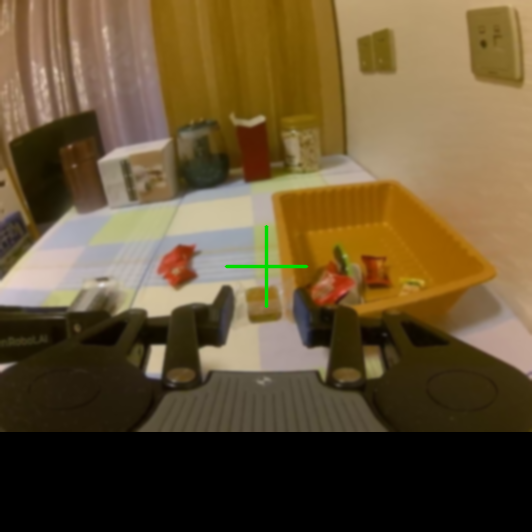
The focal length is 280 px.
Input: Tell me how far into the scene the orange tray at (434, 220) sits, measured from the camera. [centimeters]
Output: 32 centimetres
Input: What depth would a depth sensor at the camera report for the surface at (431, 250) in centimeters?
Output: 32 centimetres
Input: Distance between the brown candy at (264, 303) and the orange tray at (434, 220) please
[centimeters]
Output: 29 centimetres
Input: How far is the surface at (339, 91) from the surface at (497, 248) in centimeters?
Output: 63 centimetres
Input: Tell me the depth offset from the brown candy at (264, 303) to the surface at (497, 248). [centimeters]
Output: 13 centimetres
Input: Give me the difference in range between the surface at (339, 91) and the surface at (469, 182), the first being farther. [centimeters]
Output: 43 centimetres
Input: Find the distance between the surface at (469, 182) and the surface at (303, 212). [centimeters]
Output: 26 centimetres
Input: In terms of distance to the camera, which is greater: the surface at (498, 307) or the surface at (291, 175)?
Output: the surface at (291, 175)
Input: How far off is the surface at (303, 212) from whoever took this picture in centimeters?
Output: 45 centimetres
